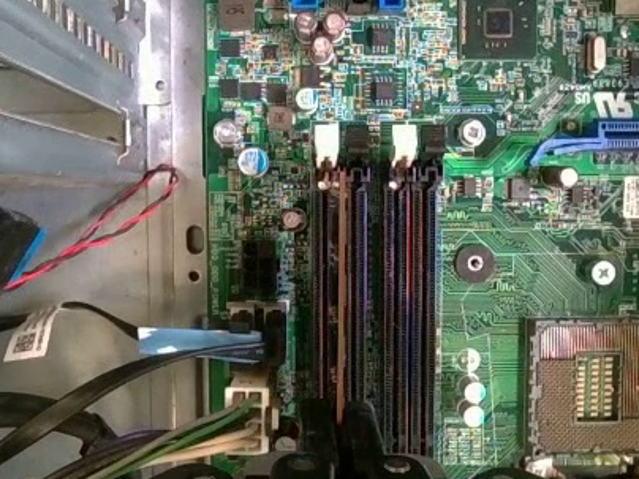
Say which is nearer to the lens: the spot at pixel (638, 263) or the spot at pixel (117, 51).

the spot at pixel (117, 51)

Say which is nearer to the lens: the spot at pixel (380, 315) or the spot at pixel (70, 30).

the spot at pixel (70, 30)

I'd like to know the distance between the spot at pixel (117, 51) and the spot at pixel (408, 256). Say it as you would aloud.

four inches

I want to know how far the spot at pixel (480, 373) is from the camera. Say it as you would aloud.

eight inches

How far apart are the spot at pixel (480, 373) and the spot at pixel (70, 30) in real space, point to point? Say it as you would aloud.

six inches

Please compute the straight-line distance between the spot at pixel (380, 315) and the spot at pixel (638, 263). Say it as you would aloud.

three inches

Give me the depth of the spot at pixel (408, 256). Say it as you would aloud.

seven inches

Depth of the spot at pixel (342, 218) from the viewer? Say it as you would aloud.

seven inches

